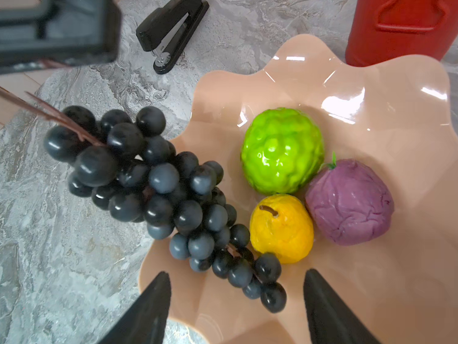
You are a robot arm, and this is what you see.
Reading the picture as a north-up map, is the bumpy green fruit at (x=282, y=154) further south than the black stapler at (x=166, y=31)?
Yes.
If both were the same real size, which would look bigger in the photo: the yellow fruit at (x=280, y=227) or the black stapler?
The yellow fruit.
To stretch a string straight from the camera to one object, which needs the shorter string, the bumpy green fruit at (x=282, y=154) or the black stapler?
The bumpy green fruit.
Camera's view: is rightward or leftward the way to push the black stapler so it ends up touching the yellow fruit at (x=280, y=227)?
Rightward.
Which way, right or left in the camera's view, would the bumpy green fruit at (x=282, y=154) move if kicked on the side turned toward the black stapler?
Right.
